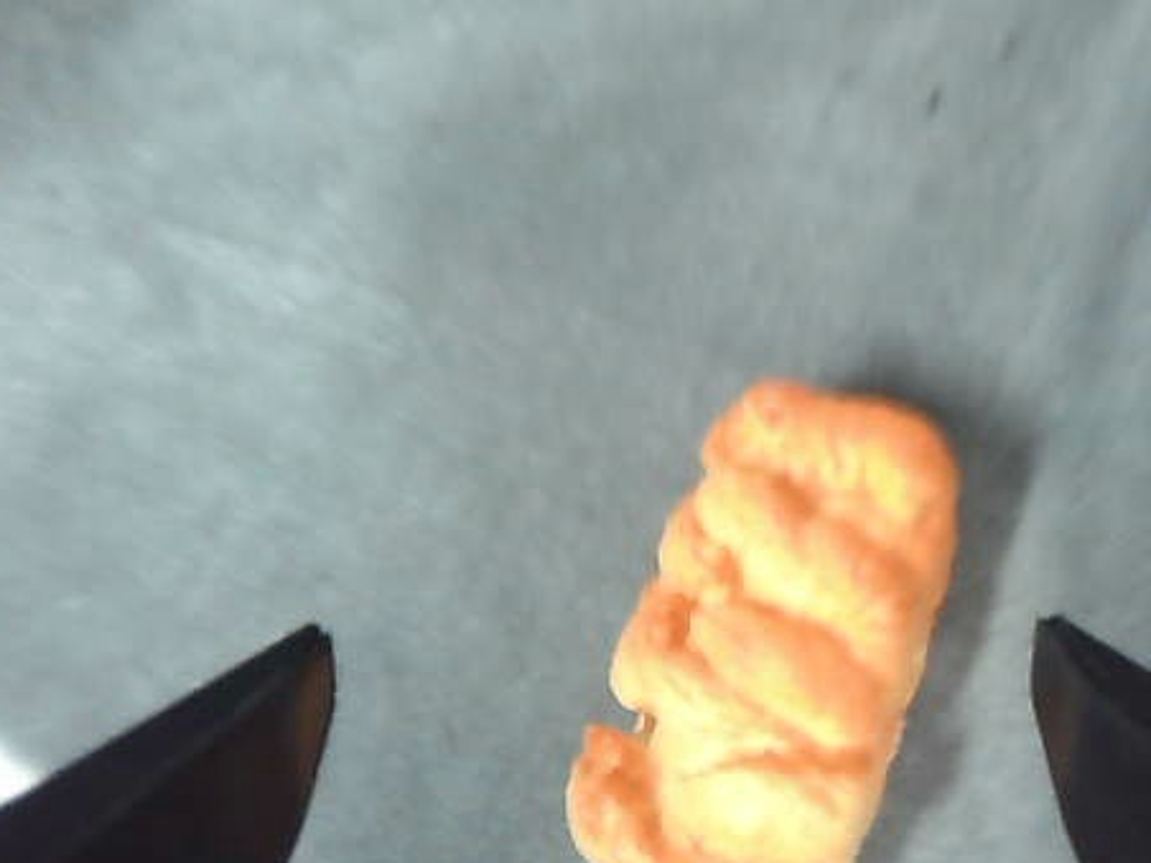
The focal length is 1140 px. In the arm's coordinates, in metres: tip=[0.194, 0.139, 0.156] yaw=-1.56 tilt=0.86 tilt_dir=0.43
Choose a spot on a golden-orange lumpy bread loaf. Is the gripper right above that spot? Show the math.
Golden-orange lumpy bread loaf: pixel (772, 647)
Spot straight below the gripper: (963, 758)
Offset right in the picture ≈ -0.024 m
Offset up in the picture ≈ 0.017 m
Picture right, in the arm's axes = (cos(yaw), sin(yaw)) = (cos(-1.56), sin(-1.56)) = (0.011, -1.000)
Picture up, in the arm's axes = (-sin(yaw), cos(yaw)) = (1.000, 0.011)
Move = offset right × picture right + offset up × picture up = -0.024 × (0.011, -1.000) + 0.017 × (1.000, 0.011) = (0.017, 0.024) m
New position = tip + move = (0.194, 0.139) + (0.017, 0.024) = (0.211, 0.163) m
Distance to move = √(0.017² + 0.024²) = 0.029 m
Lined up (within 0.02 m)? 0.029 ≥ 0.02, so no
